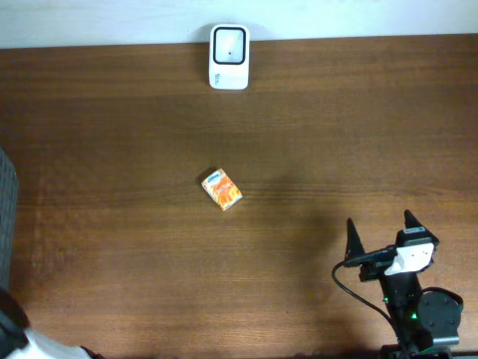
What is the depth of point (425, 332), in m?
0.604
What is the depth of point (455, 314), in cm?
59.5
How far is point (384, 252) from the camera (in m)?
0.703
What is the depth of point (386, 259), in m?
0.698
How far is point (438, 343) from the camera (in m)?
0.584
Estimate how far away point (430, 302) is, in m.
0.603
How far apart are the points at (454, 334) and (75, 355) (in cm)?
51.8
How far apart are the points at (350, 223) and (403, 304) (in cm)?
14.8
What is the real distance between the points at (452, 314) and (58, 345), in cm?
53.4
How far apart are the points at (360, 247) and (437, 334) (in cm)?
16.9
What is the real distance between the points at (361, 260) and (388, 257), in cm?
4.0
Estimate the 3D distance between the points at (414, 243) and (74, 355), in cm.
56.4
